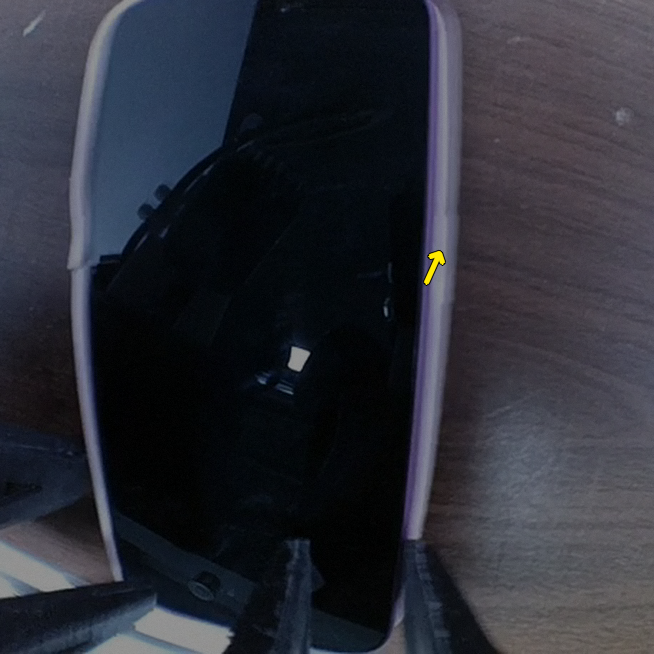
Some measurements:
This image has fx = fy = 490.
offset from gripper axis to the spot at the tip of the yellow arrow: right: 1.3 cm, then up: 6.2 cm
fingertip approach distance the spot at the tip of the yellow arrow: 2.0 cm
